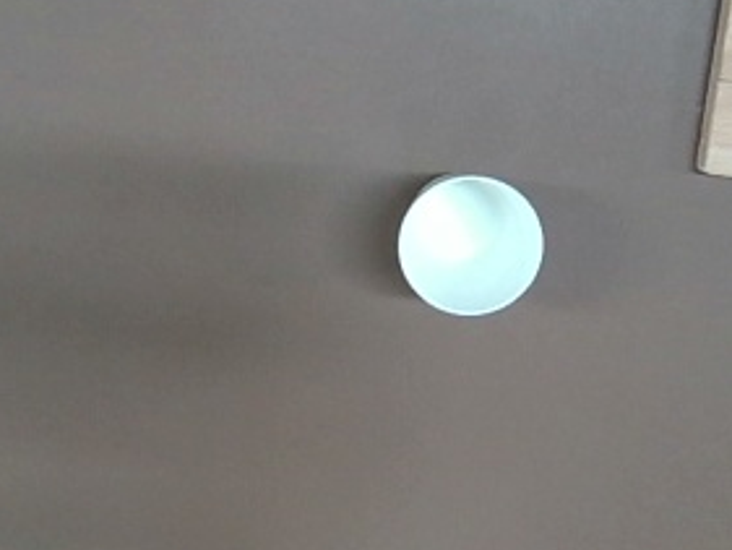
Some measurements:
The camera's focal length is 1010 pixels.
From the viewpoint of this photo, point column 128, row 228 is 61.7 centimeters away.
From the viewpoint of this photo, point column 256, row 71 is 59.6 centimeters away.
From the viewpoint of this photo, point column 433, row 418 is 64.6 centimeters away.
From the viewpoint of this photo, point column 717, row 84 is 58.8 centimeters away.
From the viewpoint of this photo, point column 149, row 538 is 66.4 centimeters away.
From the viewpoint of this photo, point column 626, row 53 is 59.4 centimeters away.
